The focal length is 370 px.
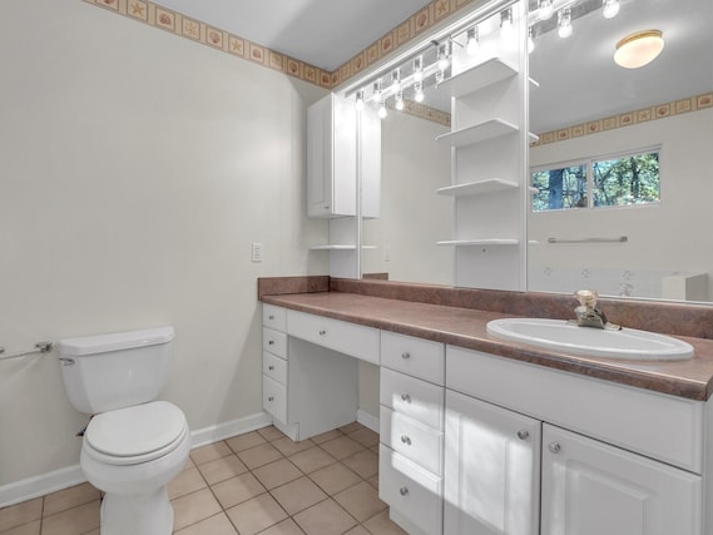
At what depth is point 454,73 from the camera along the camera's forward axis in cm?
179

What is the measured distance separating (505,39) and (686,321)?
128cm

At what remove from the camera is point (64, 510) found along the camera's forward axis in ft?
5.10

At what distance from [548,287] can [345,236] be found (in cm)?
133

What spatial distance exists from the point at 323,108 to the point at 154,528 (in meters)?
2.27

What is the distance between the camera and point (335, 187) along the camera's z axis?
228 cm

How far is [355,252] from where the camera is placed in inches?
94.6

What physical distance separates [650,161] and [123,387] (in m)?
2.25

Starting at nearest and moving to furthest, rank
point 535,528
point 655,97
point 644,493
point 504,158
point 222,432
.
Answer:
point 644,493 → point 535,528 → point 655,97 → point 504,158 → point 222,432

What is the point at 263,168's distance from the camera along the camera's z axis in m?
2.30

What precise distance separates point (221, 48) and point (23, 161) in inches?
46.4

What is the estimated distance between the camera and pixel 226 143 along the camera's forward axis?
215 centimetres

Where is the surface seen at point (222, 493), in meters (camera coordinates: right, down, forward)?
(-0.62, 1.04, 1.68)

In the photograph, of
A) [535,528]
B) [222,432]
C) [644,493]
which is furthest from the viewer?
[222,432]

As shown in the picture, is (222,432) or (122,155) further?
(222,432)

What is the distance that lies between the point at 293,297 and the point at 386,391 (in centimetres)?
100

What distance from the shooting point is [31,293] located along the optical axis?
1.62 metres

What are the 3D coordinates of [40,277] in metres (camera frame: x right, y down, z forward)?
(-1.43, 0.05, 1.64)

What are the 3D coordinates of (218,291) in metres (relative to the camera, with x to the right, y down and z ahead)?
(-0.81, 0.14, 2.15)

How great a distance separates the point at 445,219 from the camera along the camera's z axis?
1876 mm

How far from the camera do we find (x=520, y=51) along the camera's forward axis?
60.6 inches

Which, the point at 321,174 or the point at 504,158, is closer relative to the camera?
the point at 504,158

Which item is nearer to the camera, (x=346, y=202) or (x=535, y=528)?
(x=535, y=528)
